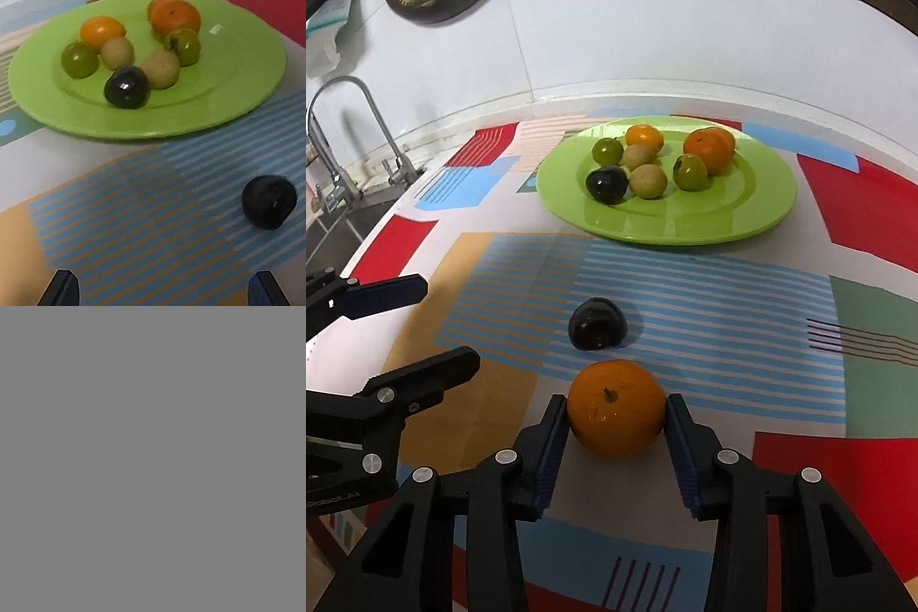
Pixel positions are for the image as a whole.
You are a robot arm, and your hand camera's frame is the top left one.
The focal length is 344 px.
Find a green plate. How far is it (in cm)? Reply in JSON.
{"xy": [240, 73], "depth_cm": 23.5}
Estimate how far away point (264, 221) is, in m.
0.159
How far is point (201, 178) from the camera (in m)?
0.192
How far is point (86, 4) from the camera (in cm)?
32.3
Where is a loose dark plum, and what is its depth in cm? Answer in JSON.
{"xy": [270, 202], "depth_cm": 15.6}
